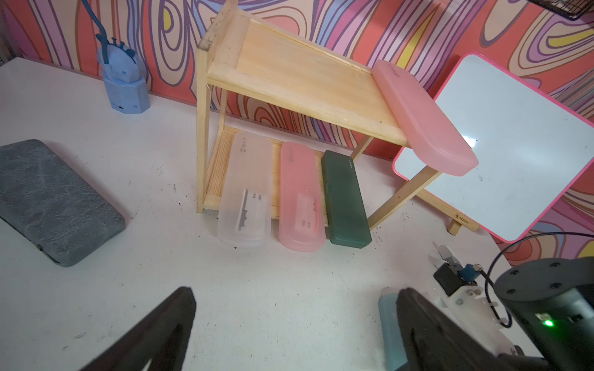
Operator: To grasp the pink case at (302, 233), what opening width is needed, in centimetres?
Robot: The pink case at (302, 233): about 7.6 cm.
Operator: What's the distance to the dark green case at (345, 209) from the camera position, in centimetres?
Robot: It's roughly 37.4 cm from the lens.
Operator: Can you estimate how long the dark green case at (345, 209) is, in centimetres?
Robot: That's around 19.8 cm.
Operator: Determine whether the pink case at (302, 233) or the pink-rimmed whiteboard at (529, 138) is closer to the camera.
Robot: Pretty sure it's the pink case.
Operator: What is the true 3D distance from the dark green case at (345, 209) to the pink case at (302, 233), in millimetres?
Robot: Looks like 99 mm.
